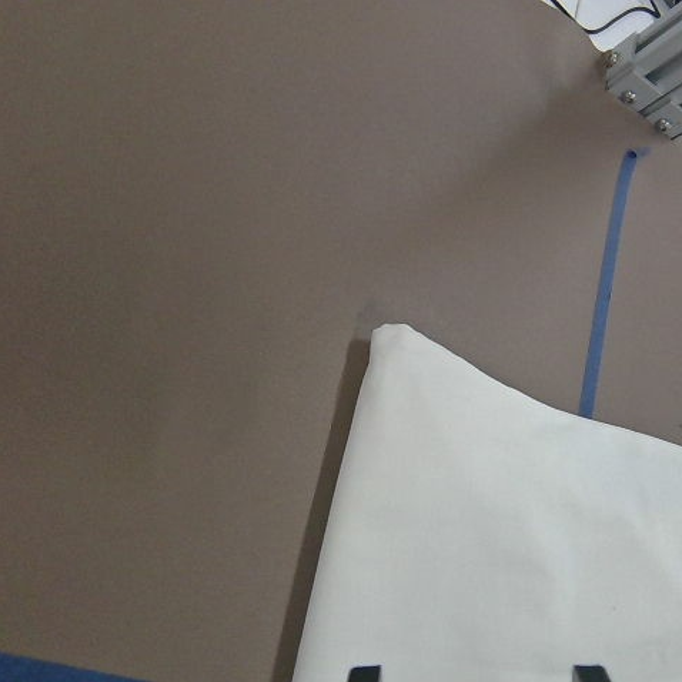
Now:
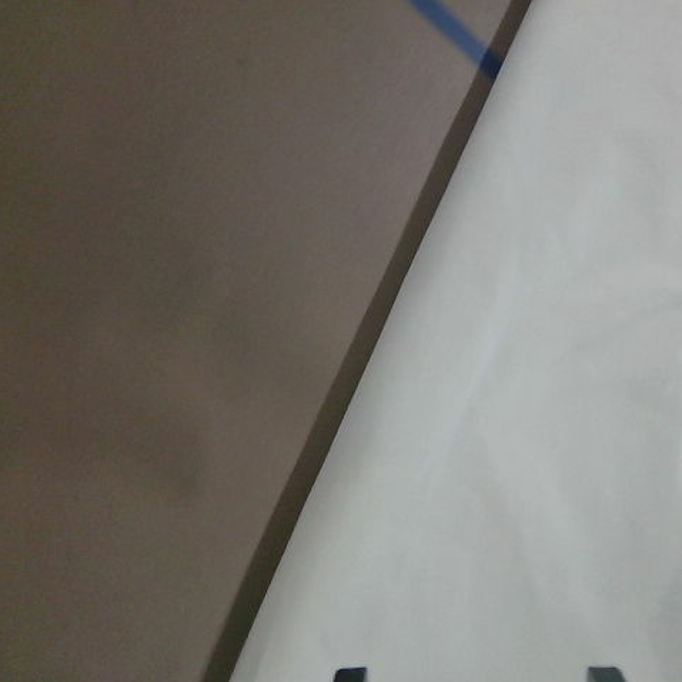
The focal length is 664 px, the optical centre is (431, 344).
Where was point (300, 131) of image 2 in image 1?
out of view
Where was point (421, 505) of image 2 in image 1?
out of view
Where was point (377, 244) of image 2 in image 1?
out of view
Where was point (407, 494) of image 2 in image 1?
out of view
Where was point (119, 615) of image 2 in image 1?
out of view
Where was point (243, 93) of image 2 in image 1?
out of view
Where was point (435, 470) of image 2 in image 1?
out of view
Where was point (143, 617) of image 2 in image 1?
out of view
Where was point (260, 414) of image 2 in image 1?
out of view
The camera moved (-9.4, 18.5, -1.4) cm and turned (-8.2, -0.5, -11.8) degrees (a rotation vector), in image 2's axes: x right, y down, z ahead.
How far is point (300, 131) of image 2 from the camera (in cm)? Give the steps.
Same point in image 1: out of view, so can't triangulate
Estimated depth ~ 22.8 cm
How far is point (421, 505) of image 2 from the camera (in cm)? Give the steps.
Same point in image 1: out of view, so can't triangulate
Estimated depth ~ 25.4 cm
